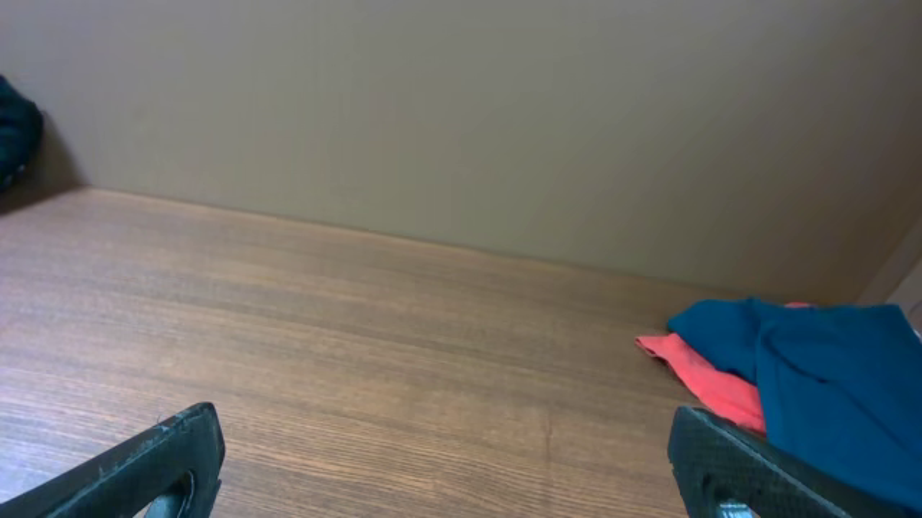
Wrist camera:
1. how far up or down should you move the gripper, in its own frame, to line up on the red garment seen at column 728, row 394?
Down by 21.3 cm.
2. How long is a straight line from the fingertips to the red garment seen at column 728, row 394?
41.3 cm.
